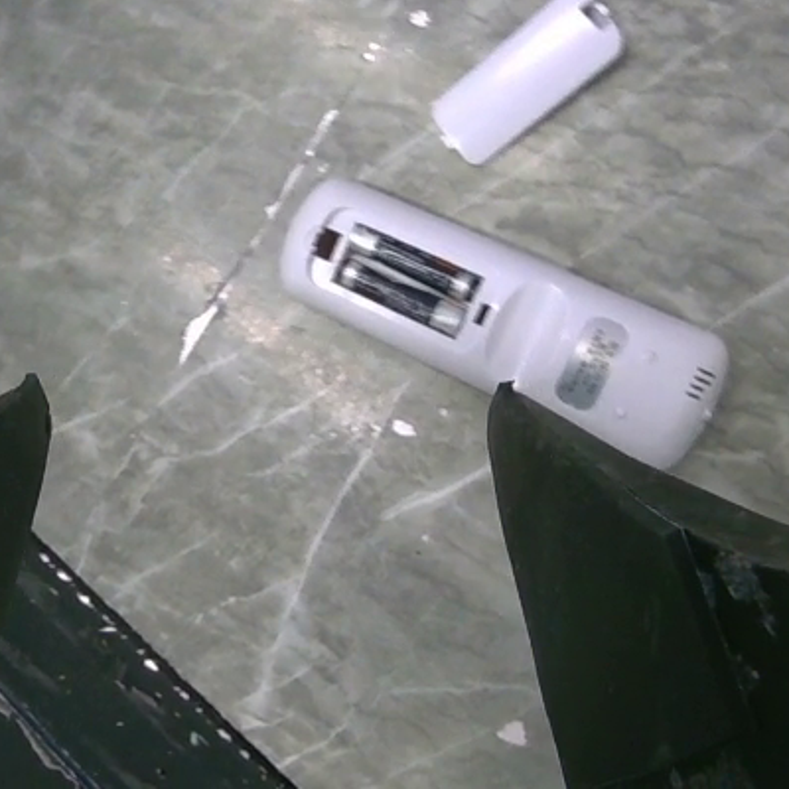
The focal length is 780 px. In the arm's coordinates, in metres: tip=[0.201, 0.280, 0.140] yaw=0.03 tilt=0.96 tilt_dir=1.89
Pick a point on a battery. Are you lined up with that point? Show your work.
Battery: at (438, 275)
Going straight down, the gripper lands at: (425, 375)
Gap right in the image ~ 0.009 m
Gap up in the image ~ 0.033 m
Image right, in the arm's axes = (cos(yaw), sin(yaw)) = (cos(0.03), sin(0.03)) = (1.000, 0.030)
Image up, in the arm's axes = (-sin(yaw), cos(yaw)) = (-0.030, 1.000)
Move = gap right * image right + gap up * image up = 0.009 * (1.000, 0.030) + 0.033 * (-0.030, 1.000) = (0.008, 0.033) m
Goal = tip + move = (0.201, 0.280) + (0.008, 0.033) = (0.209, 0.313) m
Length of the move = sqrt(0.008**2 + 0.033**2) = 0.034 m
Lined up (within 0.02 m)? 0.034 >= 0.02, so no
